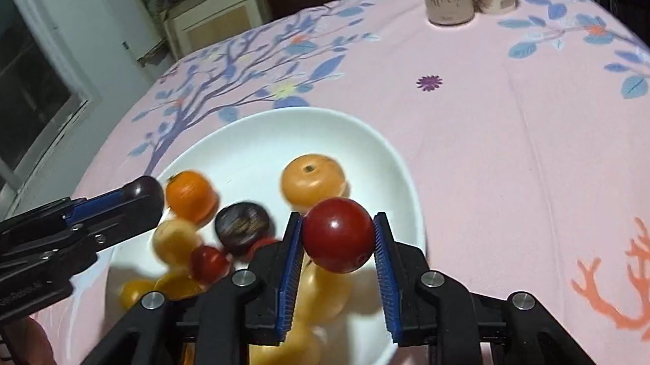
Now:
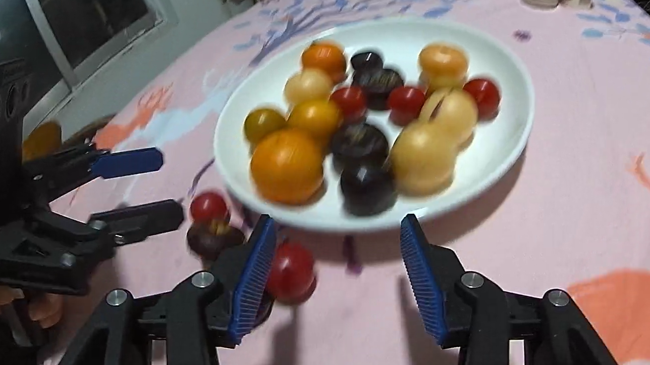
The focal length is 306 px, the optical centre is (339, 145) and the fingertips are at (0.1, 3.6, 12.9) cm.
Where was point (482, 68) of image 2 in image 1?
[362, 169]
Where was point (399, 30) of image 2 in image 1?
[271, 127]
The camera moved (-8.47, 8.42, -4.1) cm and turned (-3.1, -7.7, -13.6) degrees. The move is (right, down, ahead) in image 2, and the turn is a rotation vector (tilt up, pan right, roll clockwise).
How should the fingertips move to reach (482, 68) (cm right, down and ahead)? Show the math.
Same point in image 1: (362, 169)
Lens distortion: too large to triangulate
Estimated depth: about 24.6 cm
Right of the camera: about 12.7 cm
Down from the camera: about -6.9 cm
Offset = (right, down, depth) - fingertips = (12.7, -6.9, 24.6) - (0.1, 3.6, 12.9) = (12.6, -10.5, 11.7) cm
Would closing now pinch that exact spot? no
